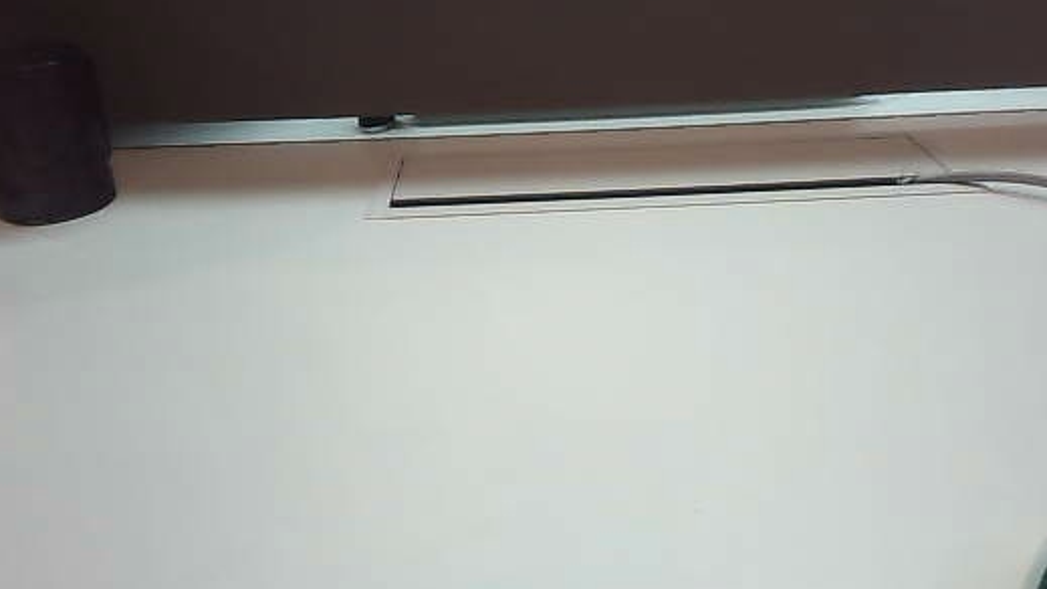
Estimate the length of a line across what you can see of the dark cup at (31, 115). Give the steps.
True size ≈ 10.3 cm
Opposite edges: (16, 50), (55, 221)
Apparent size = √((55 − 16)² + (221 − 50)²) = 175 px
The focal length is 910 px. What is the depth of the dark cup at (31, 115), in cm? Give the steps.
Distance = focal length × true size / apparent size = 910 × 10.3 / 175 = 53.6 cm
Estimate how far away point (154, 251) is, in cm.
51.1
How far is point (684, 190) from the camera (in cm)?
56.0
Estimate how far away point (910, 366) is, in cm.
38.5
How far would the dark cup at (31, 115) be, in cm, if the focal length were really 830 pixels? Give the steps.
Distance = focal length × true size / apparent size = 830 × 10.3 / 175 = 48.9 cm
